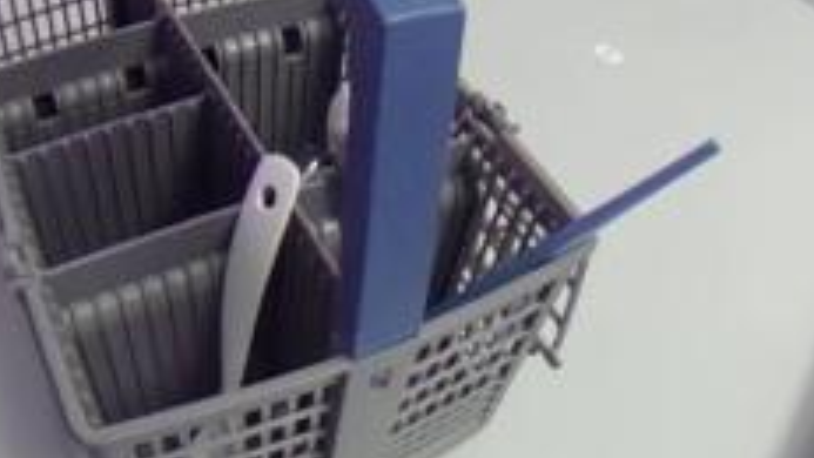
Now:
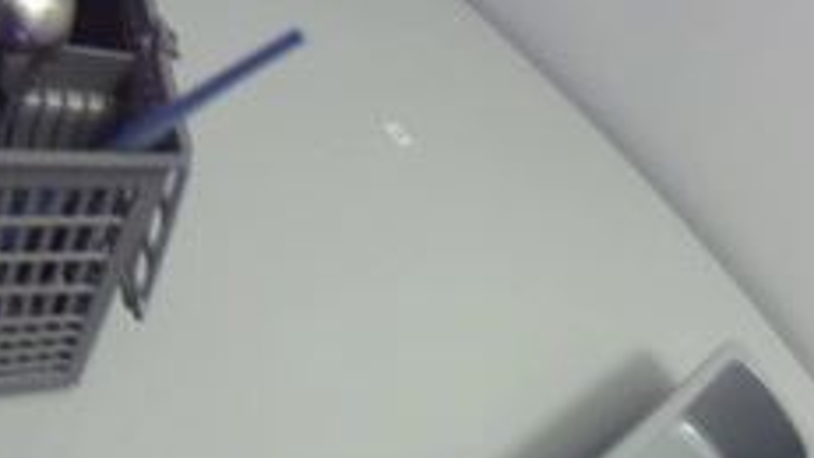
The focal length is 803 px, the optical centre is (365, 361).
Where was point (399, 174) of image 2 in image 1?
[633, 95]
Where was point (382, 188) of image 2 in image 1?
[627, 116]
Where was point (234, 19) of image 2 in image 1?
out of view
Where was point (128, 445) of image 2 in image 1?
[546, 455]
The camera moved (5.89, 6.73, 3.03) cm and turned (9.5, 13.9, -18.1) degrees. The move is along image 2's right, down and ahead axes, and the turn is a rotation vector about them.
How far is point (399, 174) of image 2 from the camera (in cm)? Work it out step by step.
Match in image 1: (633, 95)
Lens distortion: too large to triangulate
Depth by eye ~ 46.7 cm
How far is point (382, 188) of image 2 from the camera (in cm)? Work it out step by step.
Match in image 1: (627, 116)
Lens distortion: too large to triangulate
Depth by eye ~ 44.9 cm
